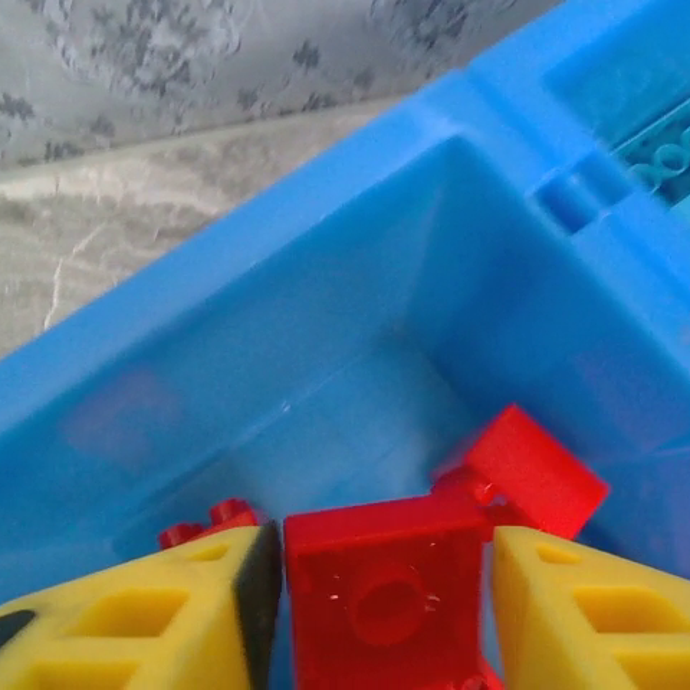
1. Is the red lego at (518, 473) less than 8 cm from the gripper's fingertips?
yes
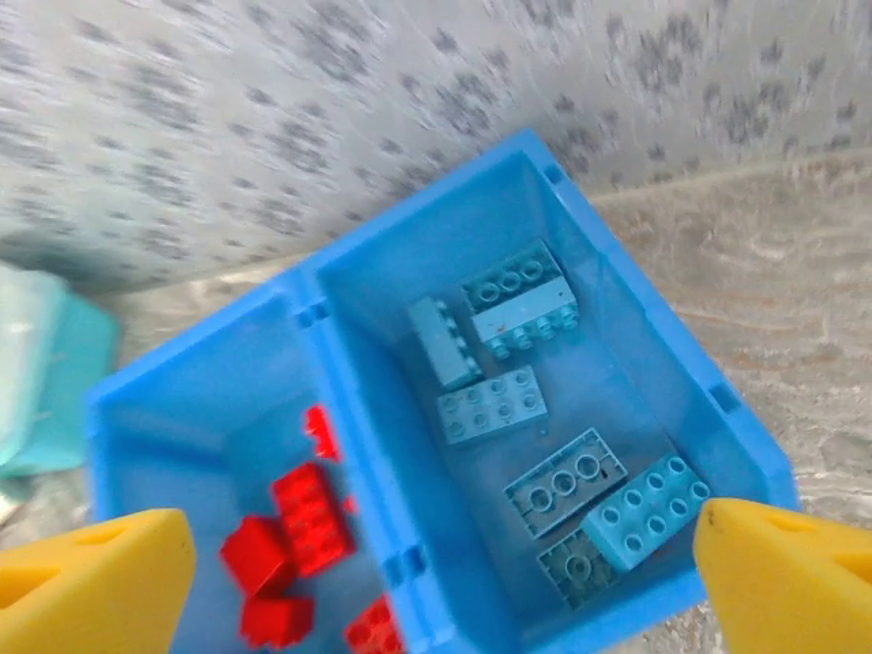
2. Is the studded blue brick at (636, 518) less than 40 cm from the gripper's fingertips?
yes
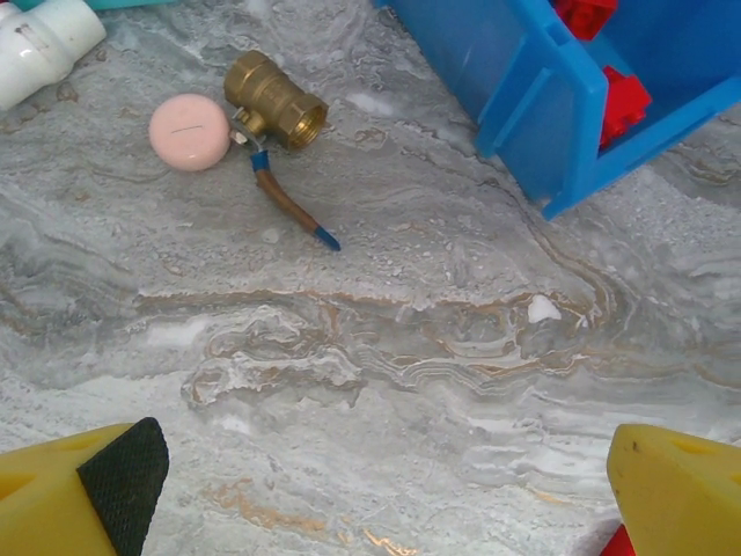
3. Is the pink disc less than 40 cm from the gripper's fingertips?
yes
